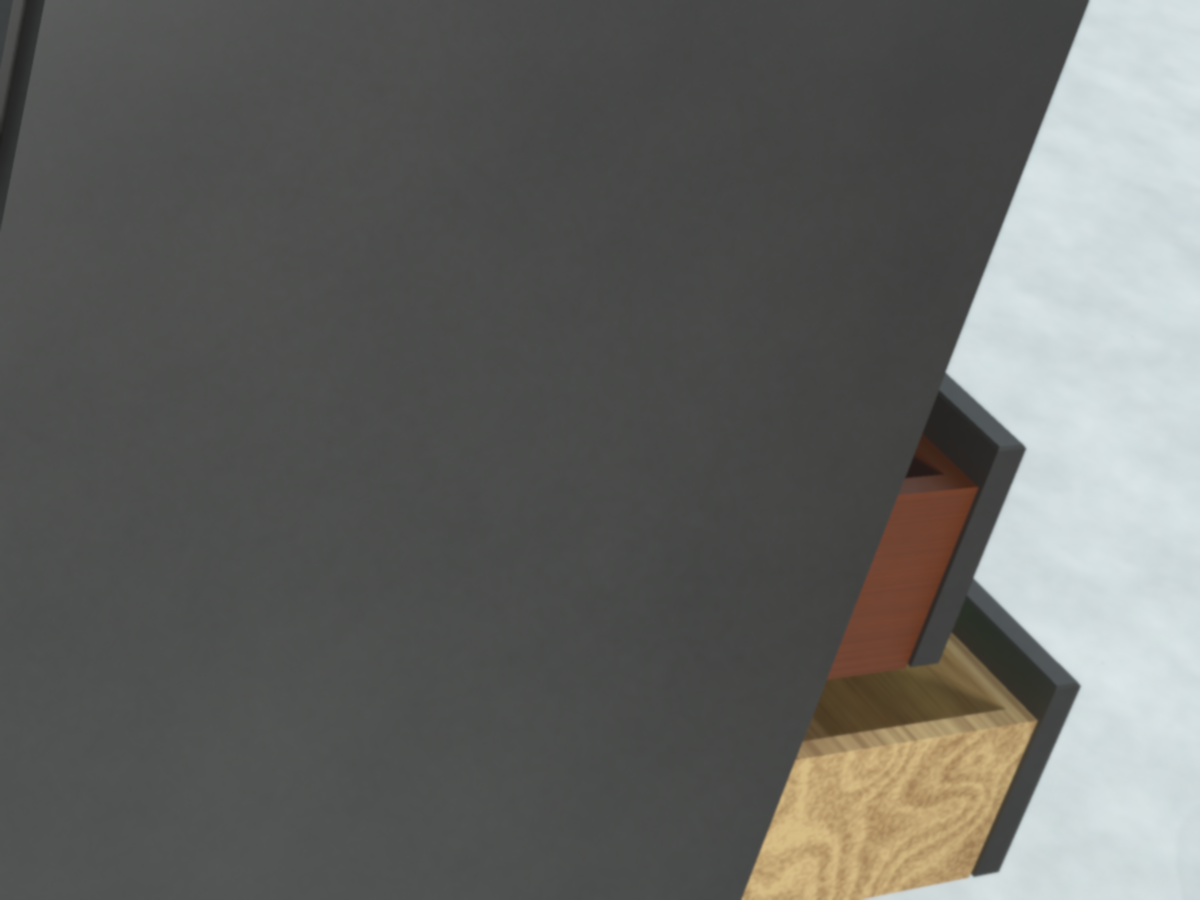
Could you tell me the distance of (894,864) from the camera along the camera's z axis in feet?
3.329

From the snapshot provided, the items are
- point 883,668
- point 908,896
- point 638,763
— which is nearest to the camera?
point 638,763

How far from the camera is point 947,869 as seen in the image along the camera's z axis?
1034 millimetres

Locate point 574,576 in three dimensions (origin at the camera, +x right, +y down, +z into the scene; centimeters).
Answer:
(-0.7, 3.5, 80.4)

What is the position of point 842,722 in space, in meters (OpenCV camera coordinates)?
(0.090, 0.101, 1.085)

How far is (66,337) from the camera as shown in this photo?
0.667 m

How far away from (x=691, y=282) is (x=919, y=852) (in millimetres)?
328

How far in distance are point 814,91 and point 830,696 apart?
0.392 m

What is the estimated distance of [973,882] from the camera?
4.102 ft

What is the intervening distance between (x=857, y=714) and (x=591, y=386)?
34.7cm

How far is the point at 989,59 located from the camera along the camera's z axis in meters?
0.772

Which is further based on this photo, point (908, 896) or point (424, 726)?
point (908, 896)

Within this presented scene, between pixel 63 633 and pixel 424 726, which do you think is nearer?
pixel 63 633

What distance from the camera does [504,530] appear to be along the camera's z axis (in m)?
0.779

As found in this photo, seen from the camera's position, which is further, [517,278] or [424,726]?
[424,726]

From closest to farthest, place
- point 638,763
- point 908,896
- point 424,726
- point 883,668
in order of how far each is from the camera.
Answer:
point 424,726 → point 638,763 → point 883,668 → point 908,896

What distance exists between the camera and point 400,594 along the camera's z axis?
30.40 inches

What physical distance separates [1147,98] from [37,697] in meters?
1.532

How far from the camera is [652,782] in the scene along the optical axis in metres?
0.875

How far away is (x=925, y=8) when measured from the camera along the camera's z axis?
74.9 cm

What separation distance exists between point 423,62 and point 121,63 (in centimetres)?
7.6

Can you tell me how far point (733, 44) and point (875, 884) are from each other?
1.287ft

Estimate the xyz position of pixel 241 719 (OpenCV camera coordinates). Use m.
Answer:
(-0.094, 0.071, 0.768)
